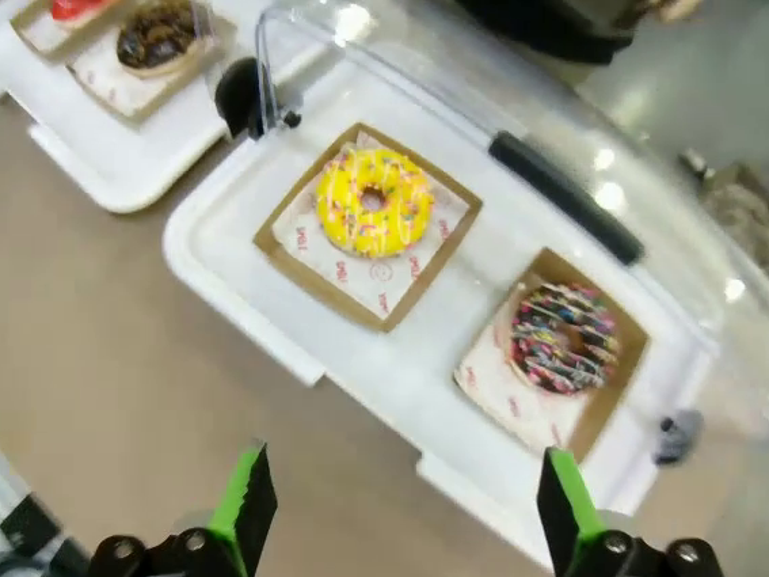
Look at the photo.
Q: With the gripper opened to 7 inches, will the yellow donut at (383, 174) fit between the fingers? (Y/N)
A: Y
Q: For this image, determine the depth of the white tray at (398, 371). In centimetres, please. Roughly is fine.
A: Depth: 39 centimetres.
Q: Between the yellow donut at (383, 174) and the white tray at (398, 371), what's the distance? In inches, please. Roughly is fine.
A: Roughly 6 inches in a straight line.
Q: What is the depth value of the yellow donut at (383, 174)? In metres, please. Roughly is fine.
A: Looks like 0.38 metres.
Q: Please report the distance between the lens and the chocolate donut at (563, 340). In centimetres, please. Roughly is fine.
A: Estimated at 37 centimetres.
